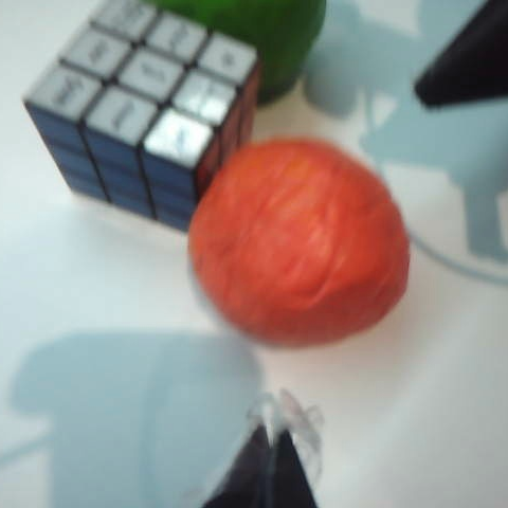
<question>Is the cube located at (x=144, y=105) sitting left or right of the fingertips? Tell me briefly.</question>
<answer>Left.</answer>
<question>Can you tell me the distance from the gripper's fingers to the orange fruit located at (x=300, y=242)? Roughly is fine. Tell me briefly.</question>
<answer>It measures 59 mm.</answer>
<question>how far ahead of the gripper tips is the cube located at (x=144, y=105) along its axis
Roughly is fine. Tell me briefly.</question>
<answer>90 mm along the approach axis.</answer>
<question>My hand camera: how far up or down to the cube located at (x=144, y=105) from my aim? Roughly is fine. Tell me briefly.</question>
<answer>Should be 47 mm up.</answer>
